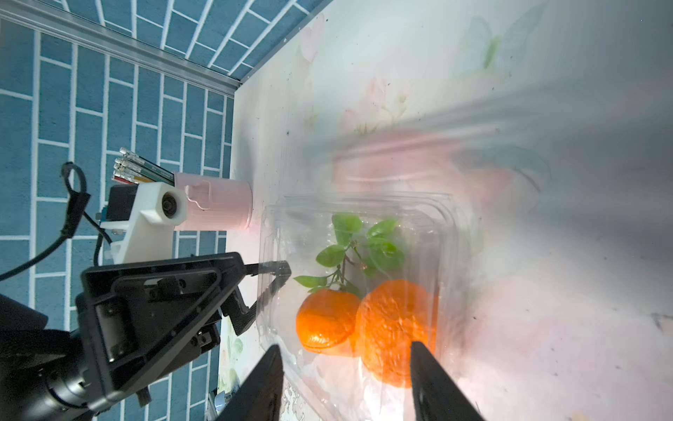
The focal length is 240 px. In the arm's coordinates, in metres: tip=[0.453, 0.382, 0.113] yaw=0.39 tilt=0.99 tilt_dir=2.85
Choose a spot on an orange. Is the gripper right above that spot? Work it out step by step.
Orange: at (393, 322)
Spot straight below the gripper: (452, 310)
Error right in the picture: about -0.008 m
Error up in the picture: about 0.001 m
Picture right, in the arm's axes = (cos(yaw), sin(yaw)) = (cos(0.39), sin(0.39)) = (0.925, 0.380)
Picture up, in the arm's axes = (-sin(yaw), cos(yaw)) = (-0.380, 0.925)
Move = error right * picture right + error up * picture up = -0.008 * (0.925, 0.380) + 0.001 * (-0.380, 0.925) = (-0.008, -0.002) m
Target = tip + move = (0.453, 0.382) + (-0.008, -0.002) = (0.445, 0.380) m
Length of the move = sqrt((-0.008)^2 + (-0.002)^2) = 0.008 m
Lined up (within 0.02 m)? 0.008 < 0.02, so yes
